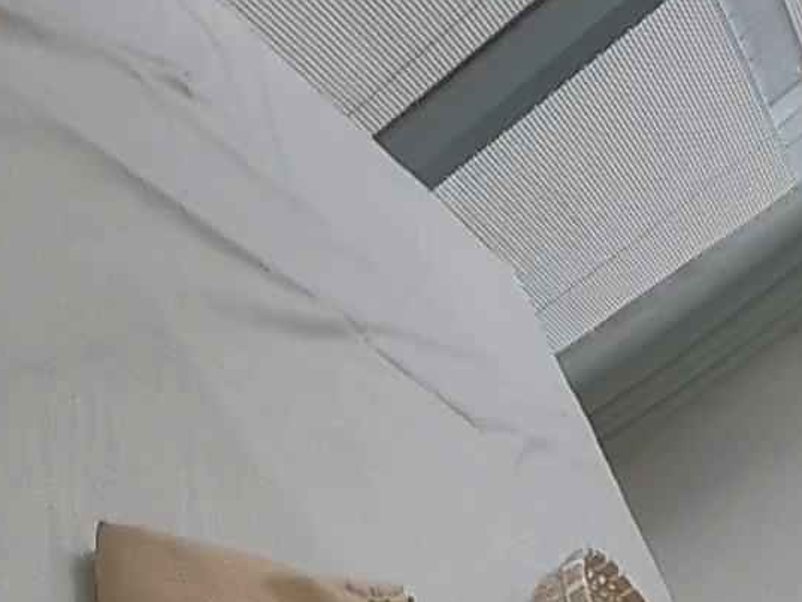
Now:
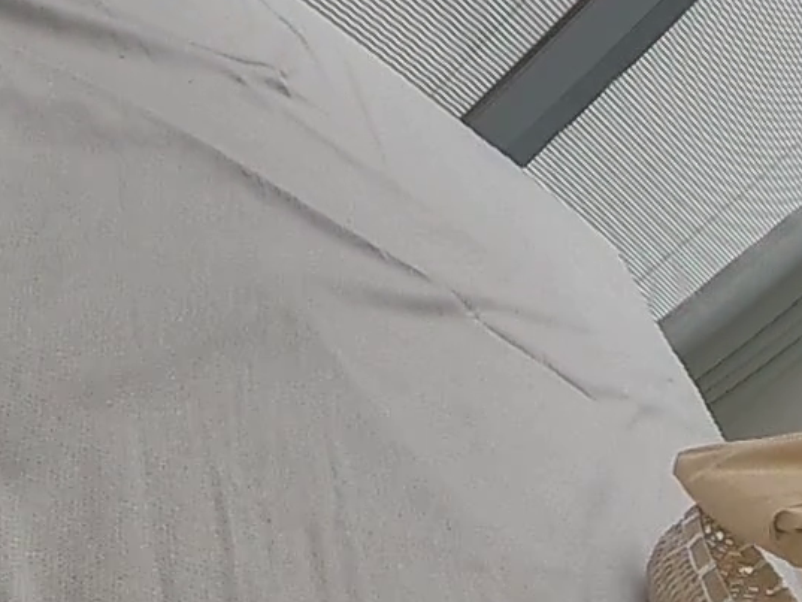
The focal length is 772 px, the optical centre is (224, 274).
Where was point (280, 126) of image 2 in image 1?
[174, 129]
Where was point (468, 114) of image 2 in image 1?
[379, 133]
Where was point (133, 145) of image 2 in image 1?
[7, 136]
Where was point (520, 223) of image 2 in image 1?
[423, 246]
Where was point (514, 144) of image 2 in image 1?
[421, 167]
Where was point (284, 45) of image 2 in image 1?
[193, 46]
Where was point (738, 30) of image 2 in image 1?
[655, 75]
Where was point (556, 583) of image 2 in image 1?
out of view
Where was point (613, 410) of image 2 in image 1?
[498, 445]
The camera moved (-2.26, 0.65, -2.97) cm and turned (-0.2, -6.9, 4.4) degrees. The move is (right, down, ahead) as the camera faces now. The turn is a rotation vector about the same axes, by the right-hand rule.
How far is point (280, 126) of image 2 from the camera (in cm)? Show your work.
In image 1: (174, 129)
Lens distortion: small
Corrected for the turn = (174, 129) rotated by (0.2, 6.9, -4.4) degrees = (256, 127)
Shift in x = 256 - 280 = -24 px
Pixels from centre = 256 - 224 = 32 px
Depth = (focal length * move right - pixels from centre * move ahead) / shift = (772 * (-2.26) - 32 * (-2.97)) / (-24) = (-1744.72 - (-95.04)) / (-24) = -1649.68 / (-24) = 68.7 cm
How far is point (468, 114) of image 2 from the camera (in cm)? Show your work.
In image 1: (379, 133)
Lens distortion: too large to triangulate
Depth ≈ 151.2 cm
